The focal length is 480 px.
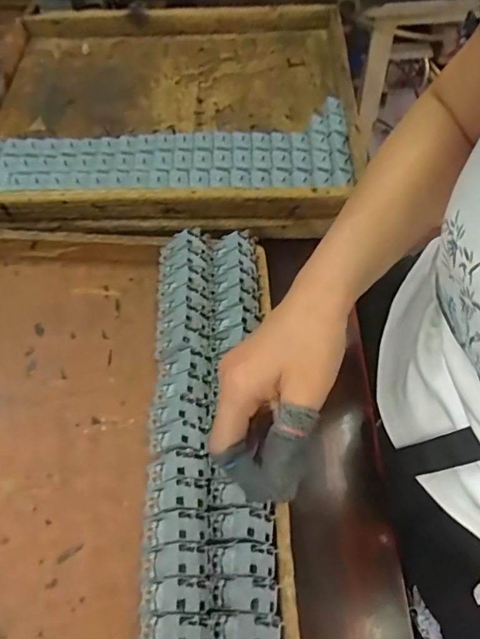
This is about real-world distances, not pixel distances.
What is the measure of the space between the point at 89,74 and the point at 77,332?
0.430 meters

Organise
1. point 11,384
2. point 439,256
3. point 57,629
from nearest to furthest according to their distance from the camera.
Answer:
point 439,256 → point 57,629 → point 11,384

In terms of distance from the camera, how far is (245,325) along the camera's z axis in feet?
1.541

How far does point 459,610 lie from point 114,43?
2.763 ft

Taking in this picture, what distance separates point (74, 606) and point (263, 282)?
347 millimetres

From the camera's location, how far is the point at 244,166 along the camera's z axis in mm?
575

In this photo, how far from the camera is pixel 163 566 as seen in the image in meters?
0.369

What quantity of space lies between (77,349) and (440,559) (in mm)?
388

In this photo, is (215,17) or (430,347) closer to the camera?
(430,347)

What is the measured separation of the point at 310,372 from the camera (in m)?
0.290

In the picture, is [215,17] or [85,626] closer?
[85,626]

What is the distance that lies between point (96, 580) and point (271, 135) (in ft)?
1.680

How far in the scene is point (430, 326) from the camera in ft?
1.266

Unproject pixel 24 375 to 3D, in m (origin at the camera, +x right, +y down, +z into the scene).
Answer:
(-0.212, 0.057, 0.479)

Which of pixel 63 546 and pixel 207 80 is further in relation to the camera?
pixel 207 80

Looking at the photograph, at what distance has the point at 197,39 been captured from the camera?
0.749 m

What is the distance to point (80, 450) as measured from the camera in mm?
444

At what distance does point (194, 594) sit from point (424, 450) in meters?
0.203

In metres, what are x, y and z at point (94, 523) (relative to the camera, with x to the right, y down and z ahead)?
(-0.126, 0.178, 0.413)

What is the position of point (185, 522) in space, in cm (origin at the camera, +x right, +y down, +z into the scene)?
(-4.2, 15.9, 36.8)

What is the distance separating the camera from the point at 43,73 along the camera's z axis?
73.4 cm

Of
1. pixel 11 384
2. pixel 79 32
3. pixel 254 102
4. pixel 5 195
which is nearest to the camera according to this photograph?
pixel 11 384

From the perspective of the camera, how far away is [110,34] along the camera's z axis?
0.757 metres
